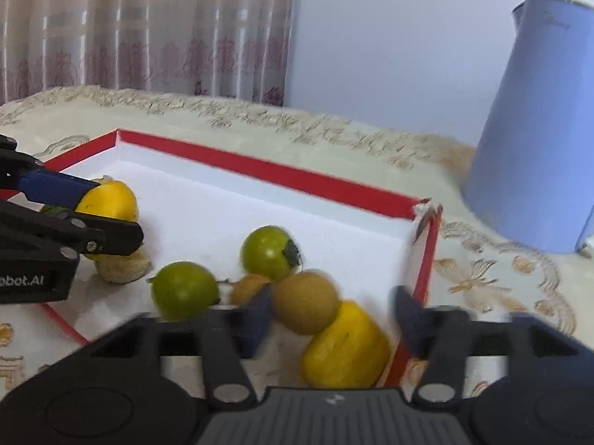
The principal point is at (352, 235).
Query: so where's the blue kettle relative to the camera? x, y, z please, in centimeters, axes x right, y up, z forward.
Result: (18.2, 2.4, 26.8)
